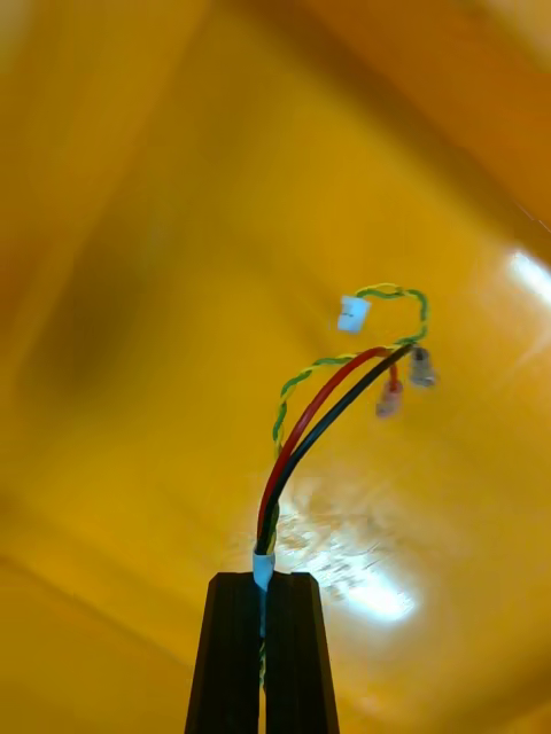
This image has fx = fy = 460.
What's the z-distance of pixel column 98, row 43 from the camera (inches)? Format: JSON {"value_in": 5.3}
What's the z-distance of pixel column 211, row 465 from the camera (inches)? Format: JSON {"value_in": 7.5}
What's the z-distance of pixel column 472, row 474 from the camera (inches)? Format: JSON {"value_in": 7.0}
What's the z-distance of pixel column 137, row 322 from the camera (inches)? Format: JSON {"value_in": 6.7}
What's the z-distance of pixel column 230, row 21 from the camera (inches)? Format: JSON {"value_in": 5.1}
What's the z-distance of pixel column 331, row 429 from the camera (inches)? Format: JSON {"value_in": 7.0}
